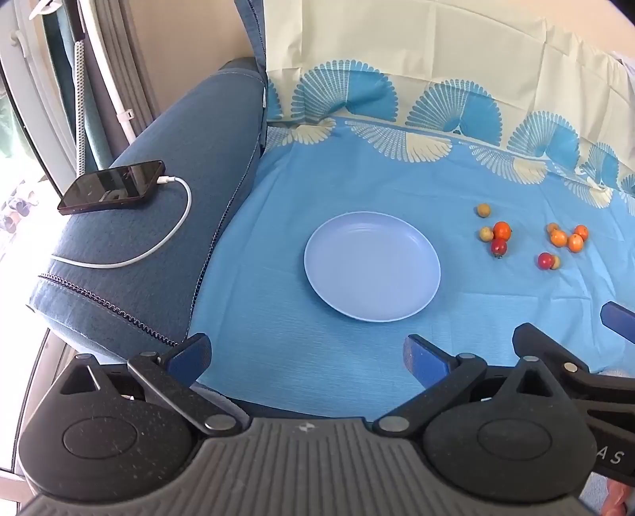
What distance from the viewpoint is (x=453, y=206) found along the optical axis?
50.4 cm

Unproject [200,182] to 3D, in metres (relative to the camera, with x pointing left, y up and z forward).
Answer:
(0.154, 0.117, 0.386)

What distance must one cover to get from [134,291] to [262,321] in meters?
0.166

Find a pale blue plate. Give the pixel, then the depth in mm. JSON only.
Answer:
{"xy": [412, 293], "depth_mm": 390}

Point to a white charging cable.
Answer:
(174,230)

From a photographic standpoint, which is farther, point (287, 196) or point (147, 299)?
point (287, 196)

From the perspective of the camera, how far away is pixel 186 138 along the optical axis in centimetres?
40.4

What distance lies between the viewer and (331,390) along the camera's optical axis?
1.064 feet

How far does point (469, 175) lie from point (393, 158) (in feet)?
0.581

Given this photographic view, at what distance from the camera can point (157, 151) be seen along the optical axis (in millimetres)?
366

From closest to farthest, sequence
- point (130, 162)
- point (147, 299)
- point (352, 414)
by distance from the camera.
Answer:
point (147, 299) → point (352, 414) → point (130, 162)

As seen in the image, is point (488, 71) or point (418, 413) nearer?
point (418, 413)

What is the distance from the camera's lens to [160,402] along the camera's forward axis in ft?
0.226

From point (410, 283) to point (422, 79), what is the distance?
500 millimetres

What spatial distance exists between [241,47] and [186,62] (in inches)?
7.85

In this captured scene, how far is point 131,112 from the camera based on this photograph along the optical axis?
2.022ft

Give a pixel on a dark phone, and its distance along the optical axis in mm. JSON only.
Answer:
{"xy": [111, 186], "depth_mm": 306}

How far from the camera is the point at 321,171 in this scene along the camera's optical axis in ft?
1.851

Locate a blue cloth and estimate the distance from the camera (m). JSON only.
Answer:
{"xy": [277, 317], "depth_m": 0.377}

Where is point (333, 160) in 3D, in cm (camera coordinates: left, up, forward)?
(-5.0, 21.8, 58.5)

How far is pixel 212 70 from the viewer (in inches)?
30.09
